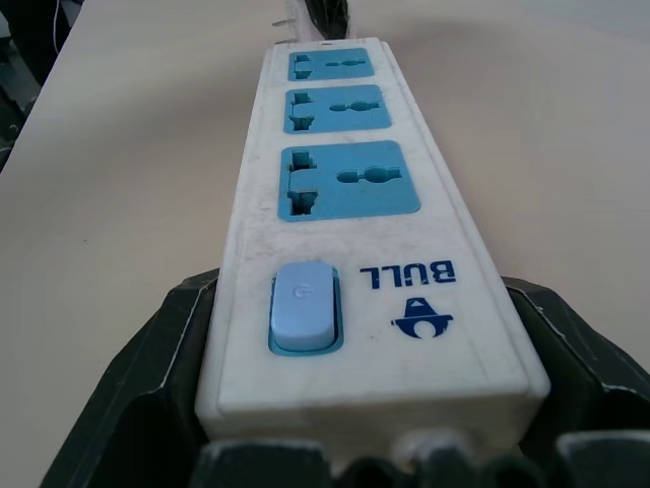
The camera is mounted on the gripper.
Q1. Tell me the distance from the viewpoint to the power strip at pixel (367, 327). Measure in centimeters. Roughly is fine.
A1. 7 cm

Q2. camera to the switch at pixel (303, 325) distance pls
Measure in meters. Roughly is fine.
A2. 0.07 m

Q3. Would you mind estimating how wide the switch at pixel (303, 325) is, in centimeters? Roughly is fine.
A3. 1 cm

